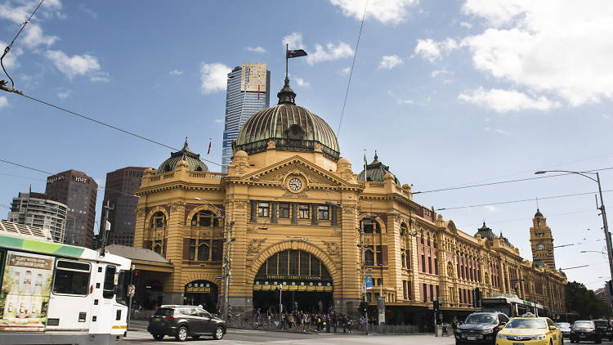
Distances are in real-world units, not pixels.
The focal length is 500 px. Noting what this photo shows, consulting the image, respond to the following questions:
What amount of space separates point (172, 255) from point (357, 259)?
19192 mm

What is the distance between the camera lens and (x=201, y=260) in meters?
52.1

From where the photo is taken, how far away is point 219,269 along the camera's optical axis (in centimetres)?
5184

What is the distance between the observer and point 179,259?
51.2 meters

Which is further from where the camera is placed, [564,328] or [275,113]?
[275,113]

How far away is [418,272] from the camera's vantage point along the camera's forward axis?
61.0 m

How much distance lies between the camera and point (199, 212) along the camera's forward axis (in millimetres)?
53344

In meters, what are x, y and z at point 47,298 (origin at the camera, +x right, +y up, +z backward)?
(-8.08, -3.95, -15.47)

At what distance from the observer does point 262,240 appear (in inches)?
1971

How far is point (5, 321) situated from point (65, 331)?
2003mm

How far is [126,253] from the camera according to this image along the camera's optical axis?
4612cm

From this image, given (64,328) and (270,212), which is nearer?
(64,328)

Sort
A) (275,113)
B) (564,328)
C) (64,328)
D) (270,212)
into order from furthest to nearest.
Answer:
(275,113) > (270,212) > (564,328) > (64,328)

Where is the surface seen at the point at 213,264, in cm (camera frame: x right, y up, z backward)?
(-974, -966, -5200)

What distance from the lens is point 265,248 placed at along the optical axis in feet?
164

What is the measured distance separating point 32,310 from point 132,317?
33.5m

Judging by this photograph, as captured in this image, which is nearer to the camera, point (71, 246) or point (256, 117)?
point (71, 246)

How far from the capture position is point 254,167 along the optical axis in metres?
55.5

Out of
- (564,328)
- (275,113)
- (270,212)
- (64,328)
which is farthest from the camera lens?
(275,113)

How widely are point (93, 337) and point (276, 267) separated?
3386 cm

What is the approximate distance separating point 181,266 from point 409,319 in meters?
25.1

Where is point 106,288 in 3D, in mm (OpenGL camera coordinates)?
(-6982, -4041, -17297)

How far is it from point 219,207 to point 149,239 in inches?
358
